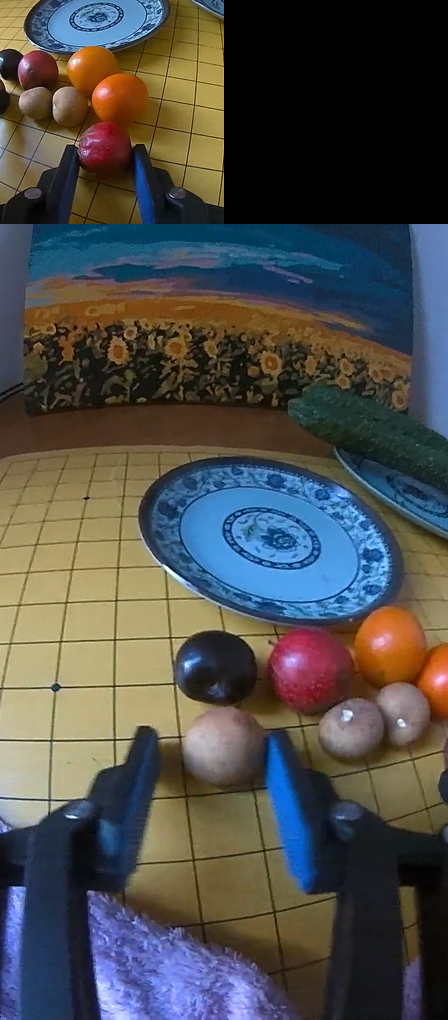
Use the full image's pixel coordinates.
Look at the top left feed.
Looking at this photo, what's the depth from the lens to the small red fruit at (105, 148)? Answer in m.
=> That's 0.103 m.
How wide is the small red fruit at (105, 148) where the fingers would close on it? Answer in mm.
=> It measures about 26 mm.
